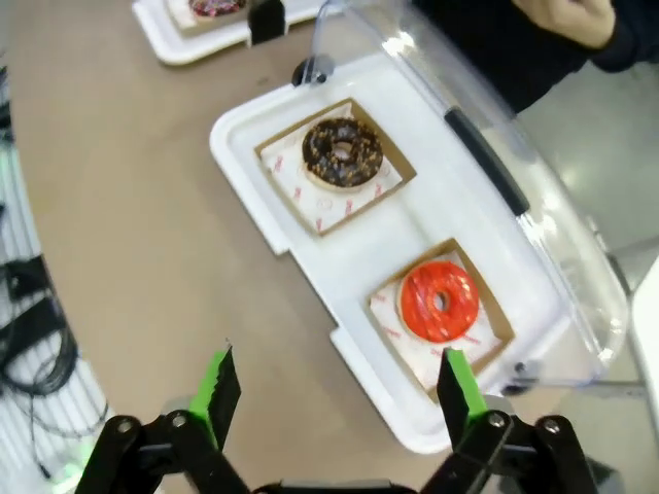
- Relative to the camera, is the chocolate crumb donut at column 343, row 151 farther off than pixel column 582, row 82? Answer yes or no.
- No.
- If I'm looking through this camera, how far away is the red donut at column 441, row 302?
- Around 399 mm.
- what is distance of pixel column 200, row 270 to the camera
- Around 390 mm.
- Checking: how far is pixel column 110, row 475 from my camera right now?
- Around 66 mm.
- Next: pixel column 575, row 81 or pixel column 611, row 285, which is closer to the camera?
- Pixel column 611, row 285.
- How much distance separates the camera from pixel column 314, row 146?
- Around 408 mm.
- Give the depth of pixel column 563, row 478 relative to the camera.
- Around 64 mm.
